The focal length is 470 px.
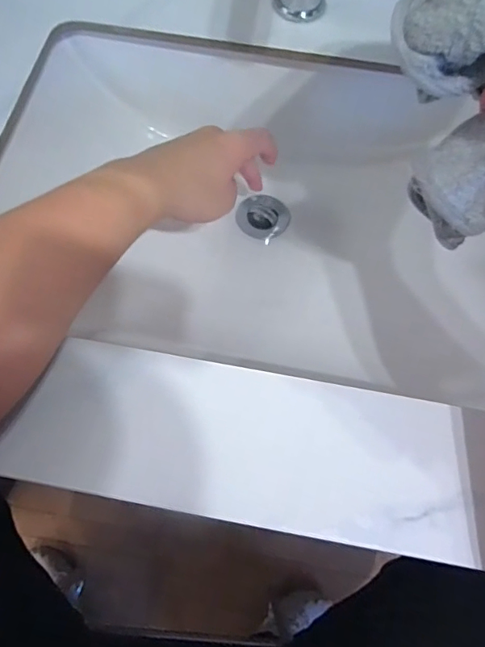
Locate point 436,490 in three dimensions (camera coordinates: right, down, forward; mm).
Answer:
(115, 100, 288)

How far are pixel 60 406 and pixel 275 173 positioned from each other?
0.347 metres

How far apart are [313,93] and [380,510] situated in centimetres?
38.8

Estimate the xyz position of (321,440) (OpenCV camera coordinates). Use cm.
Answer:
(4.9, 7.3, 29.8)

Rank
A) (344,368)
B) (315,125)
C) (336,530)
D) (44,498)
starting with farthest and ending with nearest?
(44,498) > (315,125) > (344,368) > (336,530)

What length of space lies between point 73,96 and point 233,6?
0.178 m

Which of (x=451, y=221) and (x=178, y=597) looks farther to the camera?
(x=178, y=597)

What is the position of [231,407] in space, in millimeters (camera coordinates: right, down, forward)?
(-8, 53, 300)

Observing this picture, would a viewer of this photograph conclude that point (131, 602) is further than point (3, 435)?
Yes

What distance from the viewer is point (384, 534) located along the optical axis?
0.281 m

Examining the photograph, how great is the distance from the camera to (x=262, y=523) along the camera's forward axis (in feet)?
0.921

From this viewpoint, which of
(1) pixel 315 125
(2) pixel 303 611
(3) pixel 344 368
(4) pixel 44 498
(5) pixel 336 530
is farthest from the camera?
(4) pixel 44 498

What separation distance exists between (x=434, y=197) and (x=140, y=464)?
238 mm

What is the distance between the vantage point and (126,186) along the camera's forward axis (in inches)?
13.01

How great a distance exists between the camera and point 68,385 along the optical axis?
298 millimetres

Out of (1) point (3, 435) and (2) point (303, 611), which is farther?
(2) point (303, 611)

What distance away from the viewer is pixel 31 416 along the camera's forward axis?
290mm

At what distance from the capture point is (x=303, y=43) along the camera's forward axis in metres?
0.427

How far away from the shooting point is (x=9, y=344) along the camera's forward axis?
254 millimetres

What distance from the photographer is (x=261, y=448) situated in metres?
0.295

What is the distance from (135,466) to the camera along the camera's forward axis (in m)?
0.288

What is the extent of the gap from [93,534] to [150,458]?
81.7cm

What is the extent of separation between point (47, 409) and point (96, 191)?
14.8 centimetres
